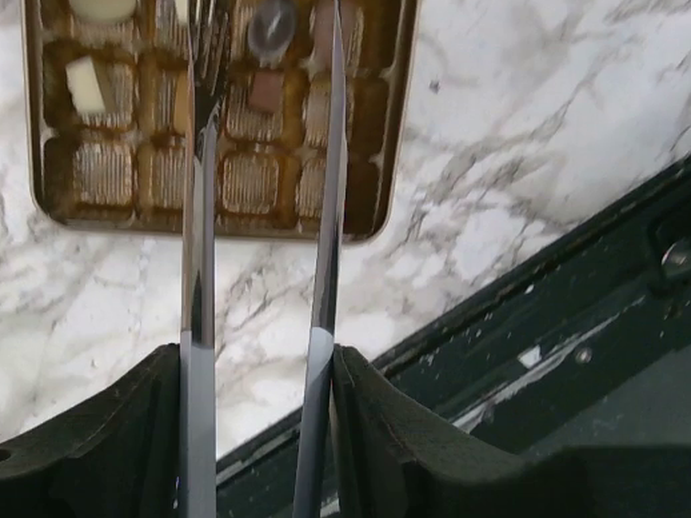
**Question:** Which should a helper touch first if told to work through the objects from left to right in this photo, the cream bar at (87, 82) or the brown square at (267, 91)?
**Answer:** The cream bar.

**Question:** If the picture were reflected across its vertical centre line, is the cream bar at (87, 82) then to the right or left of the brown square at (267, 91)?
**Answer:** Right.

